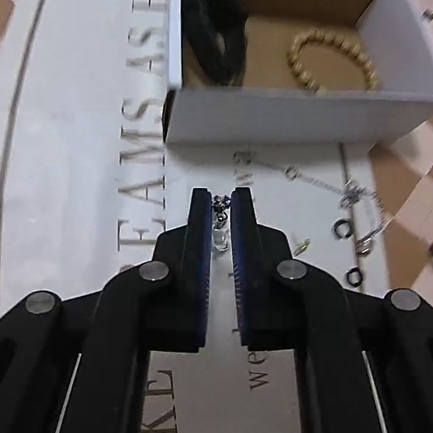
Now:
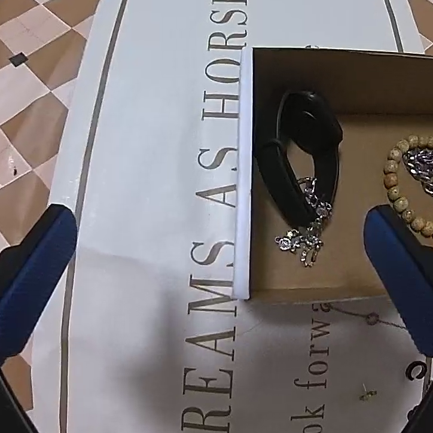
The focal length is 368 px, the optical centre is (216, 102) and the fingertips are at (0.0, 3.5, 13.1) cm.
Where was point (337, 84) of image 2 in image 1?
out of view
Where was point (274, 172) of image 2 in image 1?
[196, 27]
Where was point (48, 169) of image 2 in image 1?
out of view
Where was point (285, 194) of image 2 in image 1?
[205, 43]
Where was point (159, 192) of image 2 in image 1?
[94, 65]
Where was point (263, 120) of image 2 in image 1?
out of view
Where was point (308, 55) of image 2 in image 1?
out of view
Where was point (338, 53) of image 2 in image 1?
out of view
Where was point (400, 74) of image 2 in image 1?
out of view
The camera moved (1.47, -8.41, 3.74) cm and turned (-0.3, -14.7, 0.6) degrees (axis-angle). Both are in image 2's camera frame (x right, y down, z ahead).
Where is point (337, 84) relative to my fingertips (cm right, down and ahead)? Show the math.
Same point in image 1: out of view, so can't triangulate
Estimated depth ≈ 20.4 cm
Right of the camera ≈ 6.9 cm
Down from the camera ≈ -1.1 cm
From the fingertips = (right, down, depth) - fingertips = (6.9, -1.1, 20.4) - (0.0, 3.5, 13.1) = (6.9, -4.6, 7.3) cm
Is that point where the fingertips would close? no
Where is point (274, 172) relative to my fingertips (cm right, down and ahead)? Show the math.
Same point in image 1: (196, 27)
Lens distortion: small
Without the rotation = (196, 27) rotated by (0.3, 14.7, -0.6) degrees = (291, 23)
Parallax in y = 23 - 172 = -149 px
Pixels from centre = 23 - 102 = -79 px
Depth = (focal length * move down - pixels from centre * move ahead) / parallax = (368 * (-8.41) - (-79) * 3.74) / (-149) = (-3094.88 - (-295.46)) / (-149) = -2799.42 / (-149) = 18.8 cm
Right of the camera = (x - centre x) * depth / focal length = (274 - 216) * 18.8 / 368 = 3.0 cm
Down from the camera = (y - centre y) * depth / focal length = (172 - 102) * 18.8 / 368 = 3.6 cm
From the fingertips = (right, down, depth) - fingertips = (3.0, 3.6, 18.8) - (0.0, 3.5, 13.1) = (3.0, 0.1, 5.7) cm
Is that point where the fingertips would close? no
